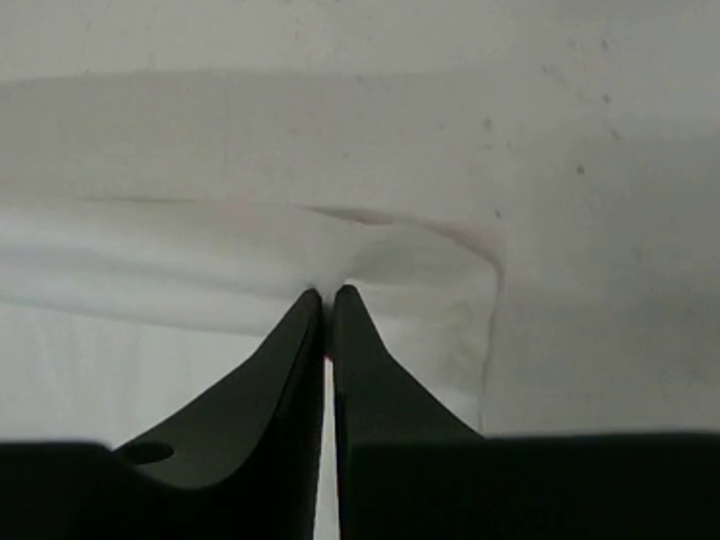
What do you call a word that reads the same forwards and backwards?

a palindrome

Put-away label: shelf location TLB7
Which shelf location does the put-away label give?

TLB7

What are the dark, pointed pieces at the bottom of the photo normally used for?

gripping and picking things up

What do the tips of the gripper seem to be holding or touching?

The tips appear to be pinching or touching a piece of white cloth.

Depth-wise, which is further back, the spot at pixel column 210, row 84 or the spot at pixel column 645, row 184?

spot at pixel column 210, row 84

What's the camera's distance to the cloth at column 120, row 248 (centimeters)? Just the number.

28.7

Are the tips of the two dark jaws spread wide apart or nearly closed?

nearly closed

